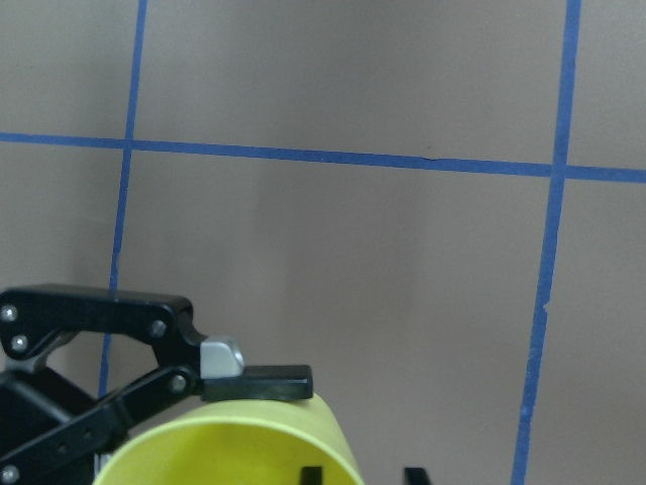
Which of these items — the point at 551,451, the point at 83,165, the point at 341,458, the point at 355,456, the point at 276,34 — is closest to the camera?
the point at 341,458

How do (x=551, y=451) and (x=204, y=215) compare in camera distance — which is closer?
(x=551, y=451)

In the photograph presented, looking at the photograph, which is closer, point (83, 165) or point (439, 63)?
point (439, 63)

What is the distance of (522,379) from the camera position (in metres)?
0.360

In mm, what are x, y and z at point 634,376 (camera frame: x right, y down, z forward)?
(227, 99, 337)

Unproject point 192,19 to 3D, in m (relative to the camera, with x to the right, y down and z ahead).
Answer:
(-0.127, -0.215, 0.452)

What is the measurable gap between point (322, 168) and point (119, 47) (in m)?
0.257

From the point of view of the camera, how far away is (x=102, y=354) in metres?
0.465

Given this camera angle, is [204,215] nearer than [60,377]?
No

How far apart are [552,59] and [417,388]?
0.921ft

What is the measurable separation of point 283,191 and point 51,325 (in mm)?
246

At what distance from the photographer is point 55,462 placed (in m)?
0.196

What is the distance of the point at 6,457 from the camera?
194 millimetres

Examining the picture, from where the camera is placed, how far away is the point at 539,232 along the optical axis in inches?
14.10

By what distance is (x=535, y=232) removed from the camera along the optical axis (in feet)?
1.178

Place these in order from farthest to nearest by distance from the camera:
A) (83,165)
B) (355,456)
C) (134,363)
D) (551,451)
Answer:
1. (83,165)
2. (134,363)
3. (355,456)
4. (551,451)

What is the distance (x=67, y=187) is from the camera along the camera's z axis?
1.614 feet

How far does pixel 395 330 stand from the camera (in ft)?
1.278

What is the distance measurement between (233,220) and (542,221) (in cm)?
26.4

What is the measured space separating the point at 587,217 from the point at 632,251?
0.125 feet

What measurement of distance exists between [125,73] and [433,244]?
35.1 centimetres

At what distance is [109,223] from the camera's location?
18.69 inches

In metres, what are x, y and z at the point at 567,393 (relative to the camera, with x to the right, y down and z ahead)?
(0.184, 0.115, 0.350)
